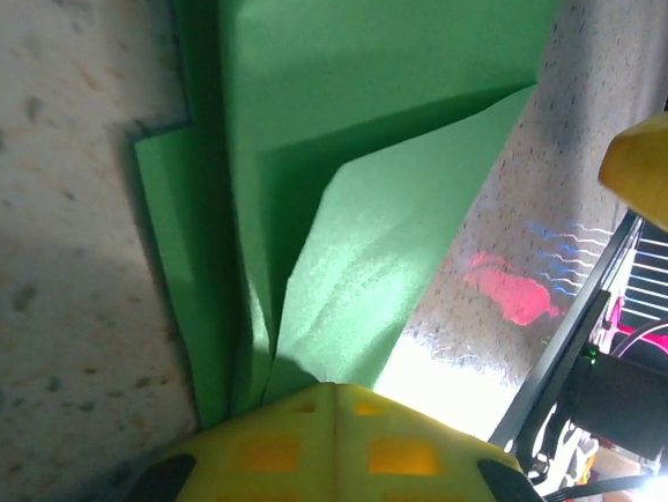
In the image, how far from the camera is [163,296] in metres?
0.060

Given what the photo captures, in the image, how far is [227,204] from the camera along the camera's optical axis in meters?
0.061

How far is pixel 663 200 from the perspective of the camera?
14.1 centimetres

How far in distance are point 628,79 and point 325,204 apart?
28.1 centimetres

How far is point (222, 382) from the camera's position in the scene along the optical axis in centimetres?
7.0

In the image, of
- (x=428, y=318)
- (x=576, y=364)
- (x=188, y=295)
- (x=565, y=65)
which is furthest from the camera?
(x=576, y=364)

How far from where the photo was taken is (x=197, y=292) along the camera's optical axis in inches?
2.42

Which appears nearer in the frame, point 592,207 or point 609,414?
point 592,207

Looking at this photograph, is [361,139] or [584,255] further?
[584,255]

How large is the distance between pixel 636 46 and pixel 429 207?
0.825 feet

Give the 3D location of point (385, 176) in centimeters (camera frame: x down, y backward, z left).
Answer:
(-1.4, -8.3, -0.9)

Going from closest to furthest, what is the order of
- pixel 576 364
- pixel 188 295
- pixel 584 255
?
pixel 188 295 < pixel 584 255 < pixel 576 364

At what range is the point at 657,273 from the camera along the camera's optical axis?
1.793ft

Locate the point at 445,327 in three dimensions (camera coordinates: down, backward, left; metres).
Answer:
(0.024, -0.142, -0.035)

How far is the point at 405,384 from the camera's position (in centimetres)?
12.9

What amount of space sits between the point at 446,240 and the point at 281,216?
56 mm

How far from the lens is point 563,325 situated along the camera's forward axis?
315 mm

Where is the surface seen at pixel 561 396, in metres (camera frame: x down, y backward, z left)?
(0.108, -0.337, -0.169)

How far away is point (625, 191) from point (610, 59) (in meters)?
0.117

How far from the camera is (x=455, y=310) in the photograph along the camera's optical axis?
0.475 feet

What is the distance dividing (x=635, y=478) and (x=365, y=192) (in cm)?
36.5

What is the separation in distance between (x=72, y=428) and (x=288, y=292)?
34 millimetres

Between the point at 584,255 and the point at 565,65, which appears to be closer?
the point at 565,65
